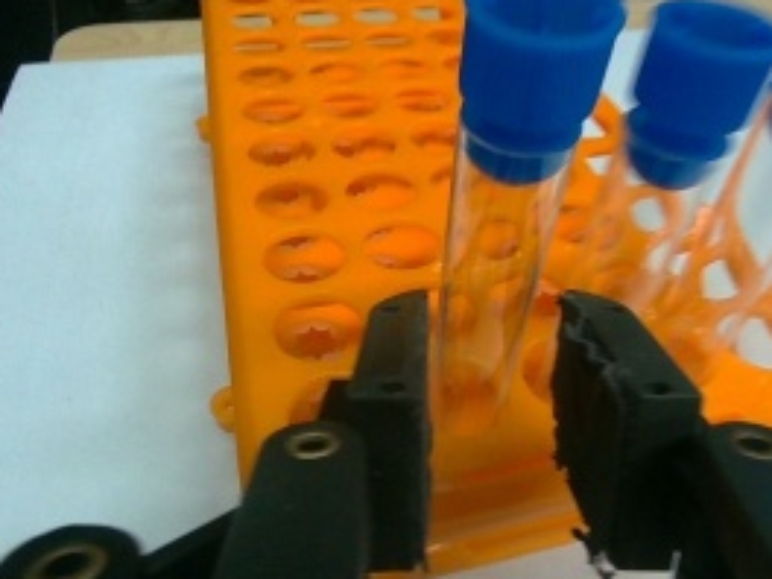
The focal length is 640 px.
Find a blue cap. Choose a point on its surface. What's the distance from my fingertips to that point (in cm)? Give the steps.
Where the fingertips would meet: pixel (494, 363), depth ≈ 11.2 cm
Blue cap: pixel (545, 19), depth ≈ 6.5 cm
Forward = object depth − fingertip depth = 6.5 − 11.2 = -4.7 cm
Right of the fingertips ≈ 0.1 cm
Down from the fingertips ≈ -3.8 cm
Distance = √(forward² + right² + down²) = √((-4.7)² + 0.1² + (-3.8)²) = 6.0 cm
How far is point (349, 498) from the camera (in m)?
0.062
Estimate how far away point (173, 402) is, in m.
0.173
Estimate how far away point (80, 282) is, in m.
0.202
